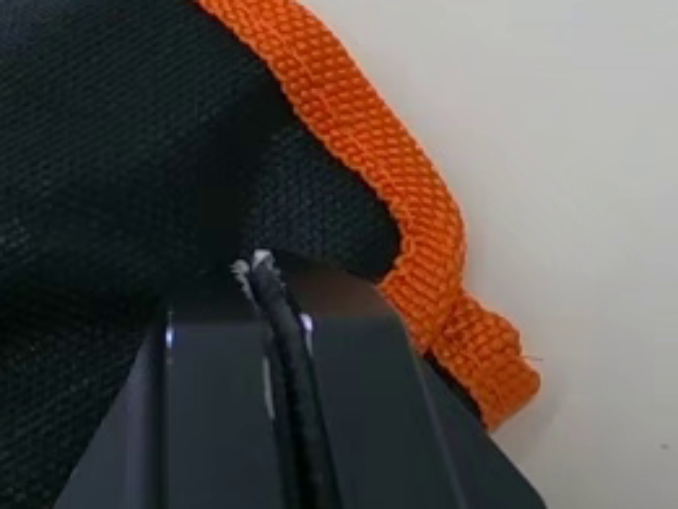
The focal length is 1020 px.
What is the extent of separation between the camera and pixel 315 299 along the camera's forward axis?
0.258 ft

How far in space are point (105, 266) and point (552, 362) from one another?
4.7 centimetres

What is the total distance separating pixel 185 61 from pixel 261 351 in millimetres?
51

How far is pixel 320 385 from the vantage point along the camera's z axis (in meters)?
0.07

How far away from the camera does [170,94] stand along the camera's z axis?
0.361ft

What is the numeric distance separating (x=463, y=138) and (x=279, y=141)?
2.4cm

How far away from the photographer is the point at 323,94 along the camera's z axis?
0.12 metres

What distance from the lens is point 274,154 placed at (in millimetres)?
114

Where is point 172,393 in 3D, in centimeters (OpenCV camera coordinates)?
(-1.1, 0.9, 6.8)

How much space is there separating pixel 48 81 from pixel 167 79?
0.043ft

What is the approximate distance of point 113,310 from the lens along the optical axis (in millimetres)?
101

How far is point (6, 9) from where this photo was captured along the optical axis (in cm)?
11.4

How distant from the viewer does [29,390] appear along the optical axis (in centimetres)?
9.4

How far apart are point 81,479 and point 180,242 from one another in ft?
0.14

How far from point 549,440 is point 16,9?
74mm

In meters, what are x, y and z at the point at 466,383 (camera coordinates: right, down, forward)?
(0.012, 0.013, 0.108)

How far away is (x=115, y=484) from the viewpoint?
0.212 feet

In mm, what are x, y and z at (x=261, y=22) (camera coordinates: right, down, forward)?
(-9, -27, 118)
